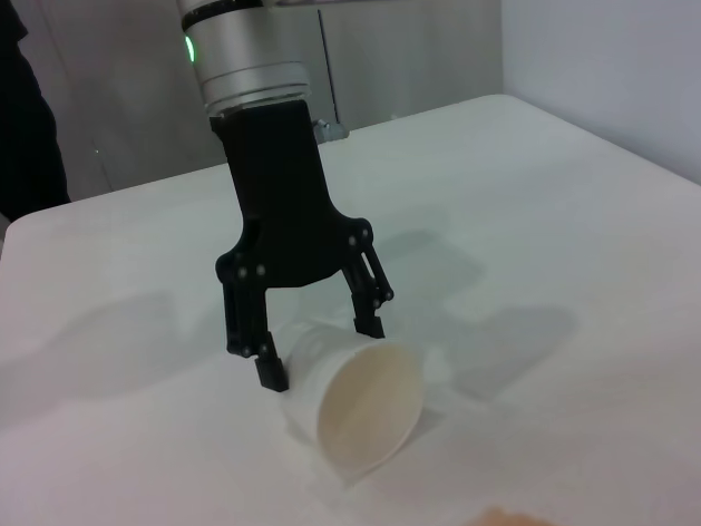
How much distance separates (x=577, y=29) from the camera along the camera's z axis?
2.281ft

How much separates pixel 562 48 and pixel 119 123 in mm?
973

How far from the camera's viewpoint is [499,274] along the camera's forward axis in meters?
0.51

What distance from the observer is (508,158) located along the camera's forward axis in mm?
683

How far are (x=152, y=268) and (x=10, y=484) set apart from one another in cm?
22.7

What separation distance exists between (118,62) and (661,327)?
1.20m

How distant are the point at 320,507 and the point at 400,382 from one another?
7.7 cm

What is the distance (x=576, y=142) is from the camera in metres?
0.70

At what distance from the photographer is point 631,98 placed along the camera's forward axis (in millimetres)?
655

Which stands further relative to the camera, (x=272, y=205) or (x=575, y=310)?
(x=575, y=310)

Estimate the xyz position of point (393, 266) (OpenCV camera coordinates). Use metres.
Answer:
(0.035, 0.003, 0.539)

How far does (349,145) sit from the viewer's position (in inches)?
30.00

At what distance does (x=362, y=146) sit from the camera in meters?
0.75

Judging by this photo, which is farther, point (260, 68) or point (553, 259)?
point (553, 259)

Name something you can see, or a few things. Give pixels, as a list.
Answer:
- clear plastic cup [359,409]

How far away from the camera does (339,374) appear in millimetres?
333

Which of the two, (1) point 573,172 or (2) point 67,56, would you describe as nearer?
(1) point 573,172

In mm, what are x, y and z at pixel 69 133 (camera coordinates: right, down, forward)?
(-569, -264, 1391)
